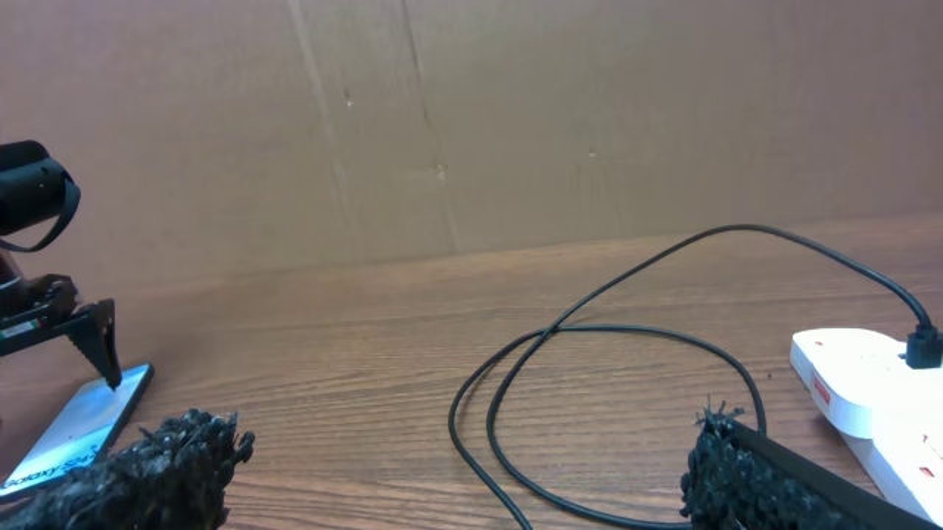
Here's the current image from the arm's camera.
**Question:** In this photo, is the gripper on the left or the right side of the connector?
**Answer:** left

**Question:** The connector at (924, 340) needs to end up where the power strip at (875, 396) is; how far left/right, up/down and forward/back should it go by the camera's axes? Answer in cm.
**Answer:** 1.9 to the left, then 3.2 down, then 0.7 forward

